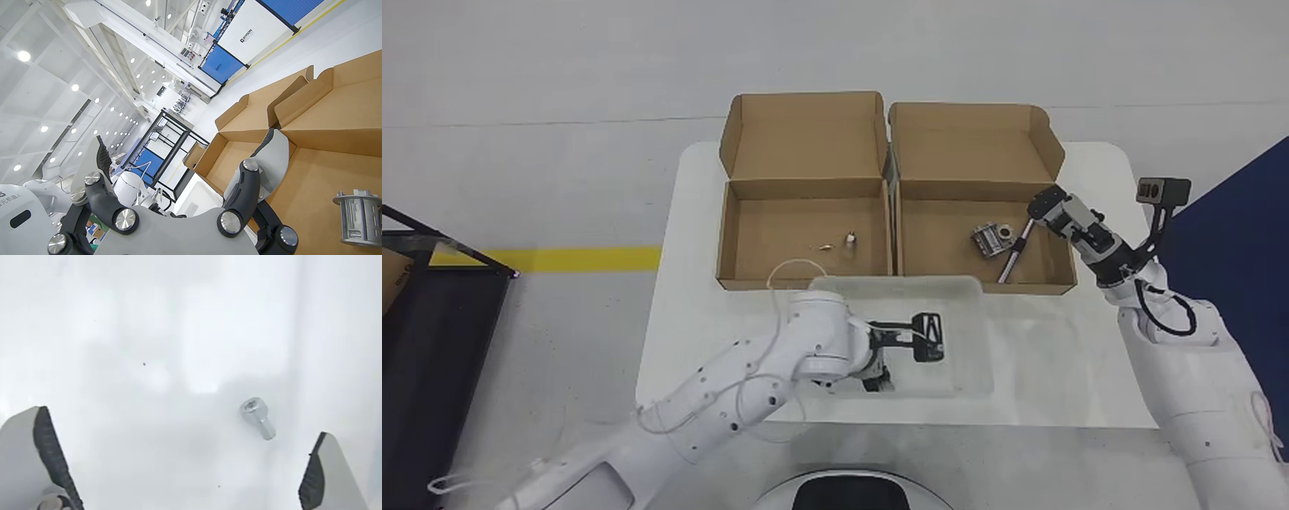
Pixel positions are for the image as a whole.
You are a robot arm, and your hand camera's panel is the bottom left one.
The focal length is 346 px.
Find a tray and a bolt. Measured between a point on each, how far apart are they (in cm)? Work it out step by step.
Tray: at (358, 263), depth ≈ 15.5 cm
Bolt: at (258, 418), depth ≈ 17.7 cm
Gap in the image plane ≈ 8.2 cm
Depth gap = 17.7 - 15.5 = 2.2 cm
Distance = √(gap in the image plane² + depth gap²) = √(8.2² + 2.2²) = 8.5 cm
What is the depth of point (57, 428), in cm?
18.2
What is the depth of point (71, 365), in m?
0.17
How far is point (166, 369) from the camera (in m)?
0.17
